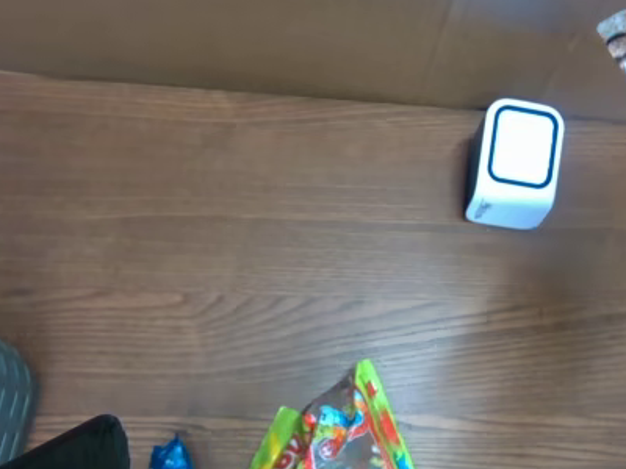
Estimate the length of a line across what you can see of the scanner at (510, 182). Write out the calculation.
Physical size ≈ 13.9 cm
Endpoints: (505, 226), (522, 101)
Size in pixels = √((522 - 505)² + (226 - 101)²) = 126 px
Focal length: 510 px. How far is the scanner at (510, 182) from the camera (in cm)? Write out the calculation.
Depth = focal length × physical size / size in pixels = 510 × 13.9 / 126 = 56.3 cm
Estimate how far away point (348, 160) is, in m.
0.602
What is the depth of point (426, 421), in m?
0.519
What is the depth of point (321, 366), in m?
0.521
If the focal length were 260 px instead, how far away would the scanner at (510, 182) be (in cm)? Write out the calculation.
Depth = focal length × physical size / size in pixels = 260 × 13.9 / 126 = 28.7 cm
